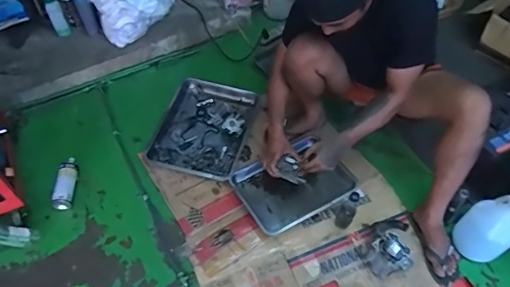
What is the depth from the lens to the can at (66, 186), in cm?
149.2
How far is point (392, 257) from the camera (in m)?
1.308
